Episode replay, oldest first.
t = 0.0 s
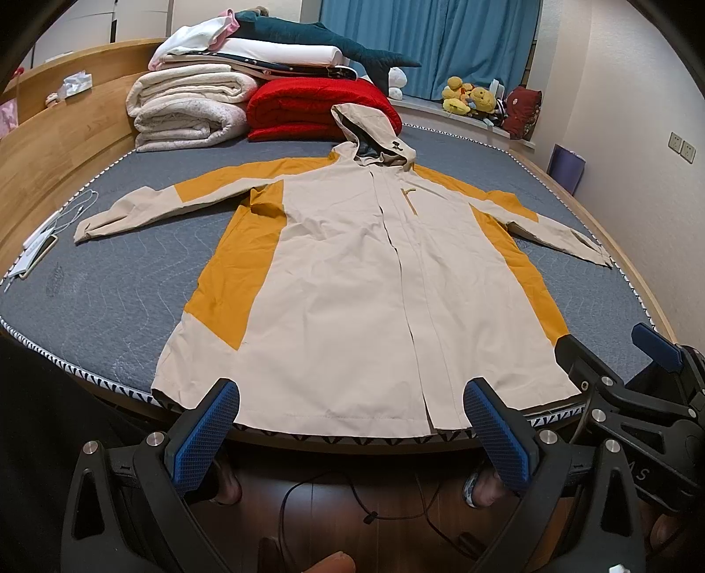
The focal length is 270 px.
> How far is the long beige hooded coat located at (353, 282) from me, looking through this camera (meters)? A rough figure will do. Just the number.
0.37
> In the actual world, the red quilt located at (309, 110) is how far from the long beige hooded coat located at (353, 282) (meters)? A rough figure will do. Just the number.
0.77
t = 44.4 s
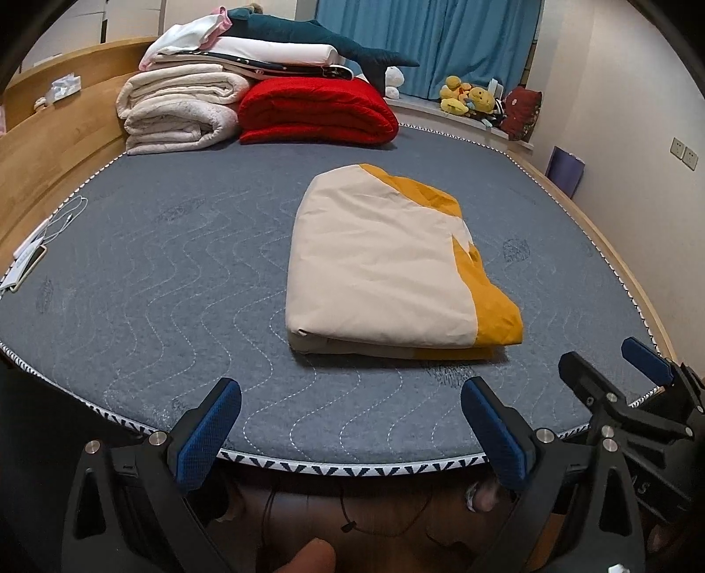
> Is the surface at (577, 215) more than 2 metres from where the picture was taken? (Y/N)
N
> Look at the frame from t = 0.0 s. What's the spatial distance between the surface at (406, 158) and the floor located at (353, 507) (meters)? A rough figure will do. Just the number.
0.88
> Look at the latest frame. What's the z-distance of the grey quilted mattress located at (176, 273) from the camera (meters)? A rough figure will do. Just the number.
0.39
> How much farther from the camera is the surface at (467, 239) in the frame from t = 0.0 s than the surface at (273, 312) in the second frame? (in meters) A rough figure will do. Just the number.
0.14
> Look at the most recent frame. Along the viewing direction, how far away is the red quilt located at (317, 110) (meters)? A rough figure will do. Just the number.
0.75
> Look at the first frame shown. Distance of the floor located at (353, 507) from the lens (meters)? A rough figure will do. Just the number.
0.46
